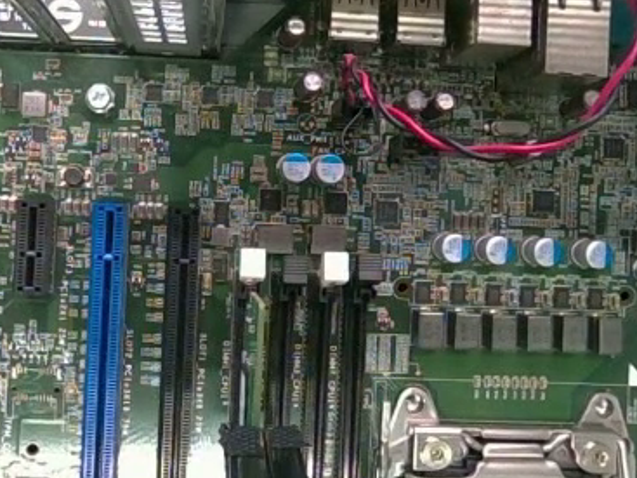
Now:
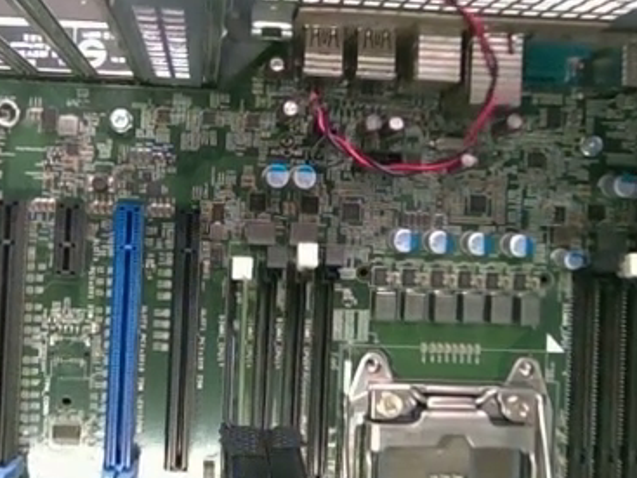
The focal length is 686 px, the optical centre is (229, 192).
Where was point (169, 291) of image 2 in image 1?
[160, 311]
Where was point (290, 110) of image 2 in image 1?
[313, 84]
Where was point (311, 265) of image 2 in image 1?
[340, 279]
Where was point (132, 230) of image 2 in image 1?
[114, 235]
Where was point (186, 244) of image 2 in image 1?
[182, 252]
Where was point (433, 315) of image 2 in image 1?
[489, 341]
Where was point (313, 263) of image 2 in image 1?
[342, 277]
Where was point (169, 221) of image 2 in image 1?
[160, 224]
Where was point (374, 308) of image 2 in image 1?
[416, 332]
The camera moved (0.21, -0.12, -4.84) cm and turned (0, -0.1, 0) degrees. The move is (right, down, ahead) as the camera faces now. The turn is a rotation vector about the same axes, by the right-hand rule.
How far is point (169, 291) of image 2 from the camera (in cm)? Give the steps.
In image 1: (160, 311)
Lens distortion: small
With the camera's turn undone = (160, 311) rotated by (0, 0.1, 0) degrees = (161, 311)
Shift in y = 311 - 291 = 20 px
Pixels from centre = 311 - 192 = 119 px
Depth = (focal length × move down - pixels from centre × move ahead) / shift = (686 × (-0.12) - 119 × (-4.84)) / 20 = (-82.32 - (-575.96)) / 20 = 493.64 / 20 = 24.7 cm
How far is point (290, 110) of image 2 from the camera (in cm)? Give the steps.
In image 1: (313, 84)
Lens distortion: small
With the camera's turn undone = (313, 84) rotated by (0, 0.1, 0) degrees = (314, 84)
Shift in y = 84 - 110 = -26 px
Pixels from centre = 84 - 192 = -108 px
Depth = (focal length × move down - pixels from centre × move ahead) / shift = (686 × (-0.12) - (-108) × (-4.84)) / (-26) = (-82.32 - 522.72) / (-26) = -605.04 / (-26) = 23.3 cm
